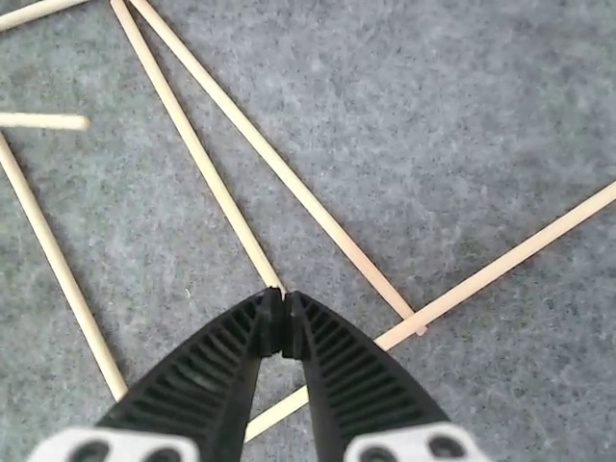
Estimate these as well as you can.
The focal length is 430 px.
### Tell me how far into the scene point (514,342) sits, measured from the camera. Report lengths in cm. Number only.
16.3

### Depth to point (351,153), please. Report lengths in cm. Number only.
17.8

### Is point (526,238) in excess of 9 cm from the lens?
Yes

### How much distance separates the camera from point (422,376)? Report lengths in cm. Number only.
16.5

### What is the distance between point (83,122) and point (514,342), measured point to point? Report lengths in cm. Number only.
19.9

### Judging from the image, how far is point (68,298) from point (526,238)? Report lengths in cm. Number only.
18.5

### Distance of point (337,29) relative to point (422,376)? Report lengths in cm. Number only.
14.6

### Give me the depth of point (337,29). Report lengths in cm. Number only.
18.5

